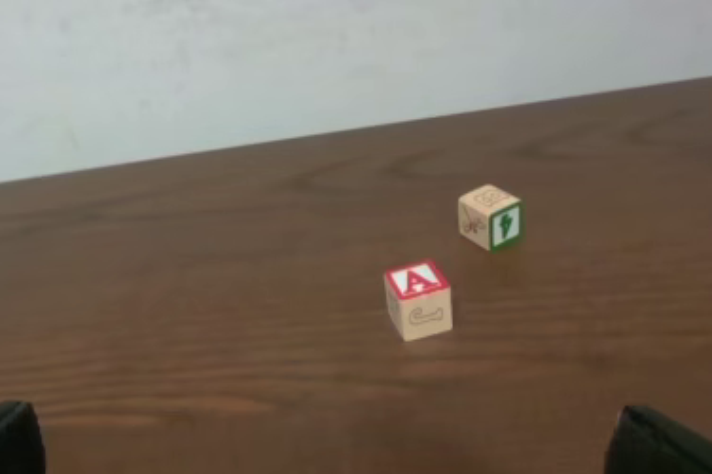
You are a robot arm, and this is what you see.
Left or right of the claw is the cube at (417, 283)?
right
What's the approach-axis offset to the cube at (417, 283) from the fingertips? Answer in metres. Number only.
0.223
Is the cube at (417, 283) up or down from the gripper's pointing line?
down
